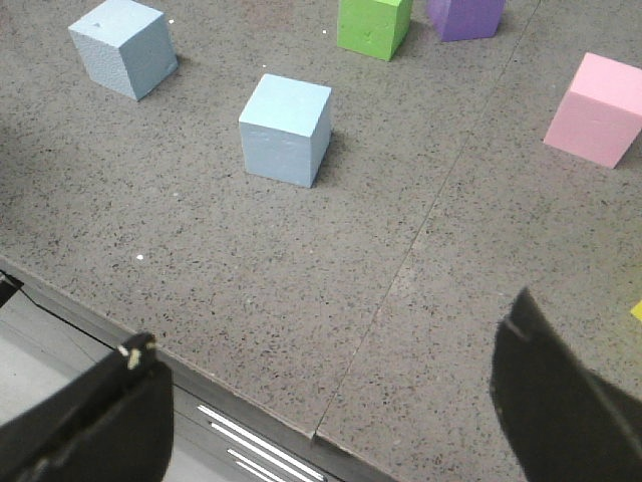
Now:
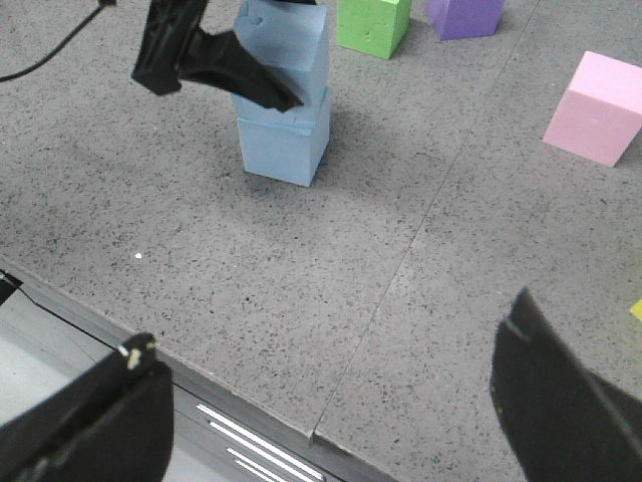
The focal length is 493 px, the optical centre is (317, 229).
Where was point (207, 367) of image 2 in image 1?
[208, 368]
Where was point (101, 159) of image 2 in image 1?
[103, 160]
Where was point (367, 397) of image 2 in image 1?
[368, 398]
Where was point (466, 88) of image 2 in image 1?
[467, 90]
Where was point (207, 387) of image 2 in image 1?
[208, 388]
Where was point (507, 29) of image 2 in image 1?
[507, 31]
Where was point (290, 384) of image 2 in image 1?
[291, 385]
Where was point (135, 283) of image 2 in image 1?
[137, 284]
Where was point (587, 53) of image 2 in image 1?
[587, 55]
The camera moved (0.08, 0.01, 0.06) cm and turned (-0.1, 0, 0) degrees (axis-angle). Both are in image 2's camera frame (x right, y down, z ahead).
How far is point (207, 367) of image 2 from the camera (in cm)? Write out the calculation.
Same point in image 1: (208, 368)
Lens distortion: small
Corrected for the turn = (208, 368) rotated by (0.1, 0, 0) degrees = (208, 367)
Parallax in x = 208 - 207 = 1 px, too small to triangulate
Depth ≈ 32.7 cm
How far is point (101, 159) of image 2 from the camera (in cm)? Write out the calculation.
Same point in image 1: (103, 160)
Lens distortion: small
Corrected for the turn = (103, 160) rotated by (0.1, 0, 0) degrees = (103, 159)
Parallax in x = 103 - 101 = 2 px, too small to triangulate
Depth ≈ 42.9 cm
